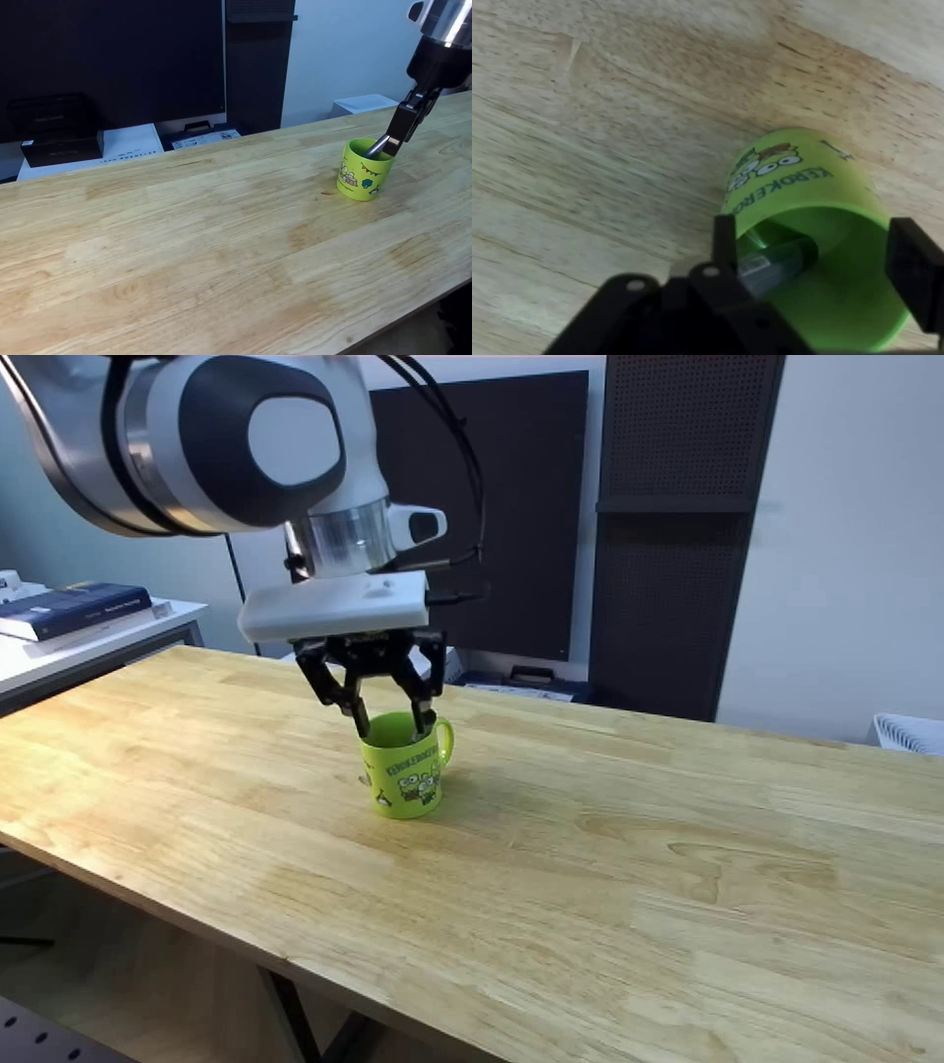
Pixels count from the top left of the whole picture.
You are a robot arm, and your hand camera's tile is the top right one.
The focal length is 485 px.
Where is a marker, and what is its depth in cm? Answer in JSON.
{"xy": [779, 266], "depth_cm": 26.7}
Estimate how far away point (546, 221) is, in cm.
30.2
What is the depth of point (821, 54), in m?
0.253
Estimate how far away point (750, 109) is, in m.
0.267
